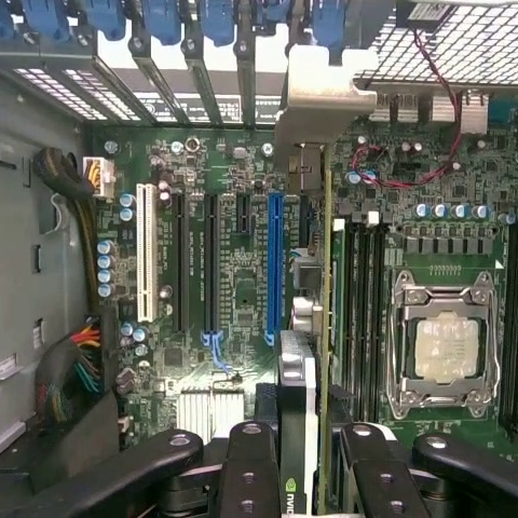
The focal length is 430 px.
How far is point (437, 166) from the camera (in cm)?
28.2
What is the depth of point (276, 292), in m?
0.280
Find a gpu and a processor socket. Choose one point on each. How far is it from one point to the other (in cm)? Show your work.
Gpu: at (297, 372), depth ≈ 12.7 cm
Processor socket: at (442, 352), depth ≈ 28.5 cm
Offset in the image plane ≈ 10.8 cm
Depth offset = 28.5 - 12.7 = 15.8 cm
Distance = √(offset in the image plane² + depth offset²) = √(10.8² + 15.8²) = 19.1 cm
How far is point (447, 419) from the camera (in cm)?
29.5
